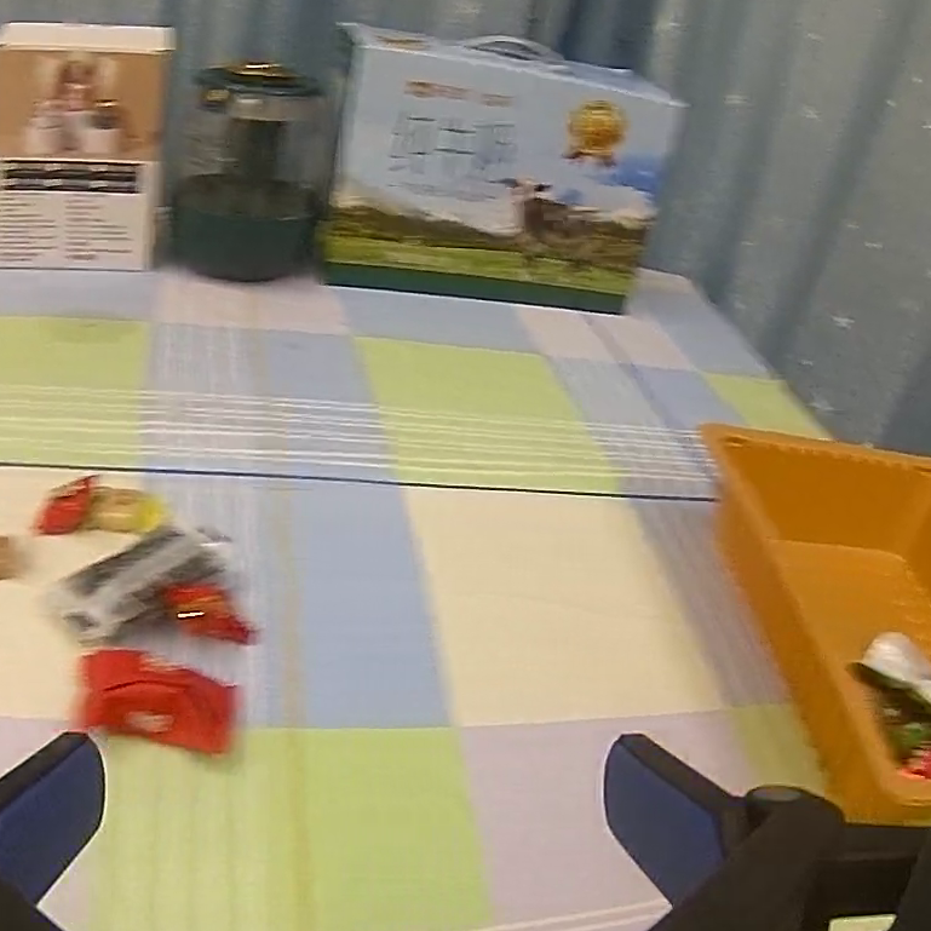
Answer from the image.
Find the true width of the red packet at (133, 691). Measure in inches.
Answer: roughly 1.2 inches
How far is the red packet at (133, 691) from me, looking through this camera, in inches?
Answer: roughly 13.6 inches
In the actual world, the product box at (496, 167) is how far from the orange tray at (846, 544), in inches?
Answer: roughly 15.4 inches
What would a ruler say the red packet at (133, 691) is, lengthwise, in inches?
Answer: roughly 2.5 inches
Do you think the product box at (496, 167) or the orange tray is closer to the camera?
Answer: the orange tray
